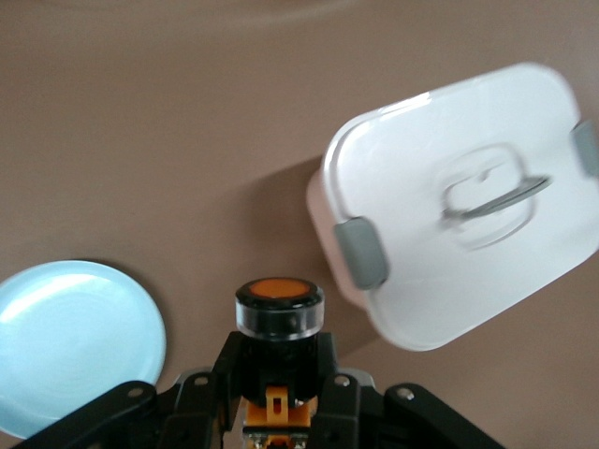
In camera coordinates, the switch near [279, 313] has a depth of 12.9 centimetres.
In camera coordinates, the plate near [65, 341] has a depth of 38.2 centimetres.
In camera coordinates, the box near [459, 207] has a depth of 36.0 centimetres.
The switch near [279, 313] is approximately 3.4 centimetres in width.
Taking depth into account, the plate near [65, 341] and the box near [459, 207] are 43.2 centimetres apart.
